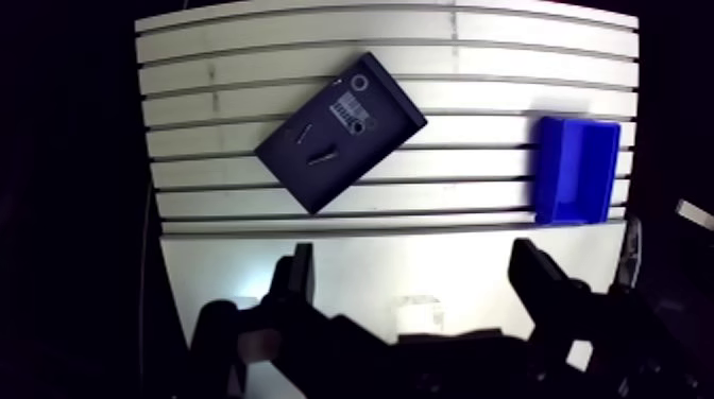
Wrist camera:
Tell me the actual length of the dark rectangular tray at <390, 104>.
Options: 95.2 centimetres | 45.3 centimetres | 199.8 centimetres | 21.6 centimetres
21.6 centimetres
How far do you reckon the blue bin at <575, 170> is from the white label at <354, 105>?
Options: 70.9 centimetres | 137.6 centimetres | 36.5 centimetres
36.5 centimetres
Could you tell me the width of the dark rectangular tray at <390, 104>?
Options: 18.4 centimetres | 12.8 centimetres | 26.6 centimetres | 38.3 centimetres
12.8 centimetres
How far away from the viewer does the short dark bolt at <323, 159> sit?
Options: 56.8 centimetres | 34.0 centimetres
56.8 centimetres
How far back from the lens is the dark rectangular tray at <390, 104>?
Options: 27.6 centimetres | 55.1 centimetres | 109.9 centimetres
55.1 centimetres
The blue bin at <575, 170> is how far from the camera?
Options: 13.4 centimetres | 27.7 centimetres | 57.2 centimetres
57.2 centimetres
